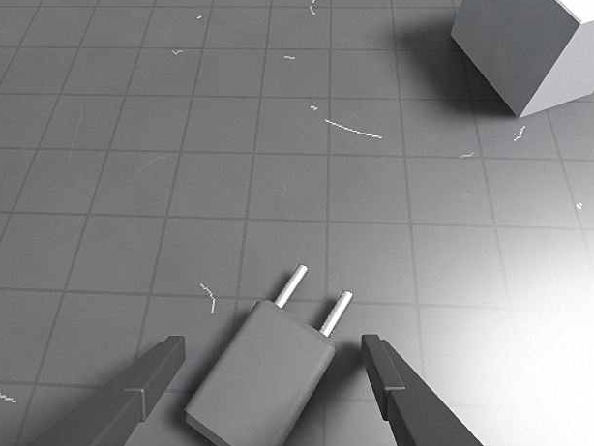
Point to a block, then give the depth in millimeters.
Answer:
[535, 45], 168 millimeters

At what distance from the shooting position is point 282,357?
13.2cm

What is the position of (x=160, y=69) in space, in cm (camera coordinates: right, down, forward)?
(-7.1, -7.9, 21.3)

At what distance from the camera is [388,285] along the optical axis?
0.512ft

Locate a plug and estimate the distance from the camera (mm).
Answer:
(264, 376), 130 mm

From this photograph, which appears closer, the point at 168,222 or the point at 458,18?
the point at 168,222

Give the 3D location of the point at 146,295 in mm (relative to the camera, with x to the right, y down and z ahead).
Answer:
(-58, 28, 157)

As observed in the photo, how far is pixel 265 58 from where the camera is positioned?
21.4 centimetres

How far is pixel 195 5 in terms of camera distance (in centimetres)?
23.5

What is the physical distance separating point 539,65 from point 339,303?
128 mm

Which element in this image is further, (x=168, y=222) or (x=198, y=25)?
(x=198, y=25)

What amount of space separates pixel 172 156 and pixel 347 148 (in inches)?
3.13

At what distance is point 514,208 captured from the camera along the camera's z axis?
6.68 inches

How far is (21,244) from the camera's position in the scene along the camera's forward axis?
0.554 feet

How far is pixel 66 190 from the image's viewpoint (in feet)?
0.591

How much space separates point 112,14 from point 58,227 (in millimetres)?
136

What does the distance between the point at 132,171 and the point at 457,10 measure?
192 mm

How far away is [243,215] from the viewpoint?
172mm

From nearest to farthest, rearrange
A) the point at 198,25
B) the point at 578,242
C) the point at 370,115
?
the point at 578,242 < the point at 370,115 < the point at 198,25
